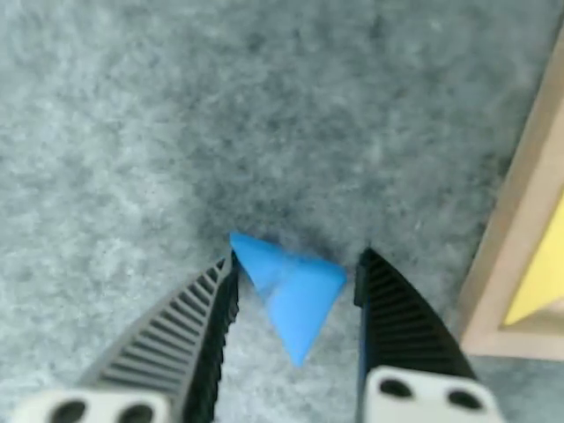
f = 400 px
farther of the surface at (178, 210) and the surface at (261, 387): surface at (261, 387)
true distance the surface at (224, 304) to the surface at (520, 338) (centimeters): 8.8
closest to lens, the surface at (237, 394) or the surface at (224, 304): surface at (224, 304)
